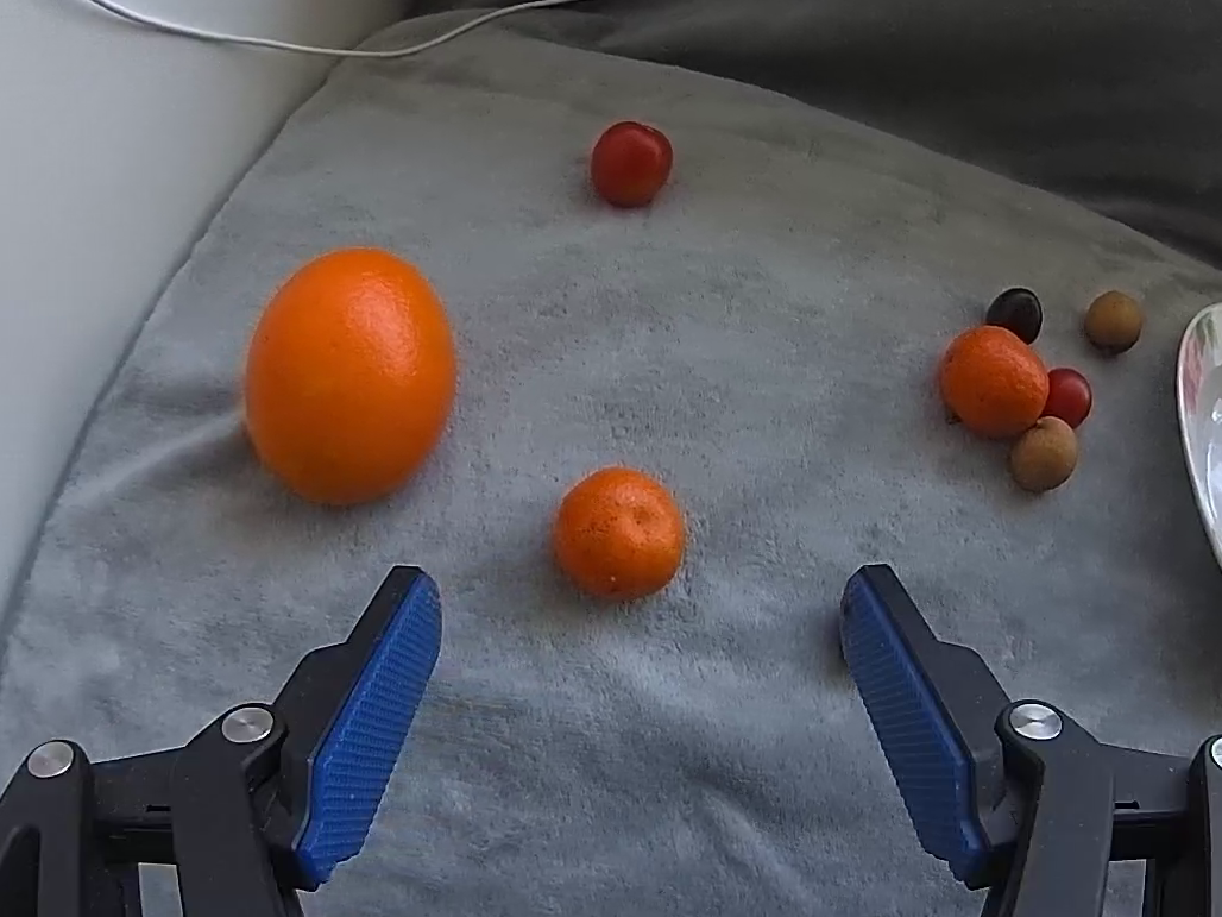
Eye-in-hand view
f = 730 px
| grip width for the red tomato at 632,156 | 0.031 m. |
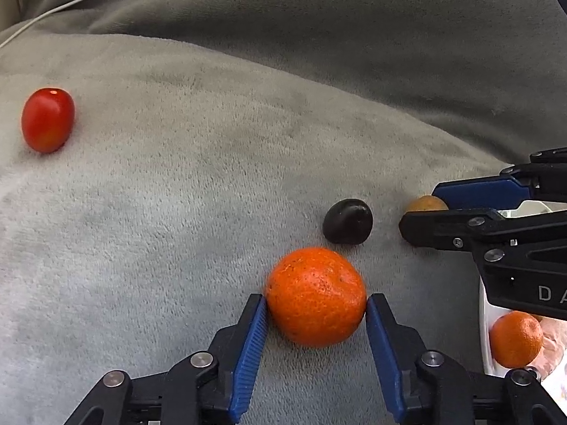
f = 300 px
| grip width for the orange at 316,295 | 0.037 m. |
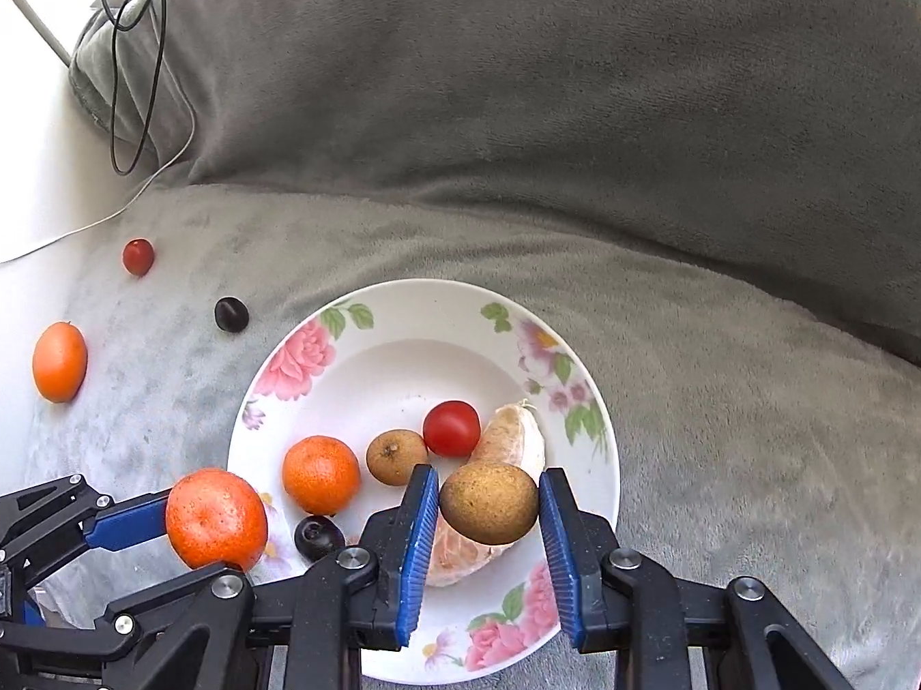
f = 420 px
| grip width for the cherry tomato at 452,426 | 0.025 m. |
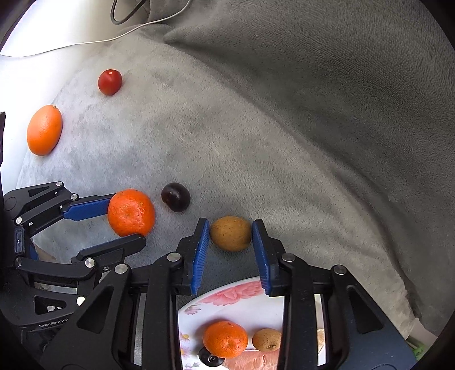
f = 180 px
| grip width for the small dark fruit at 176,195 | 0.023 m. |
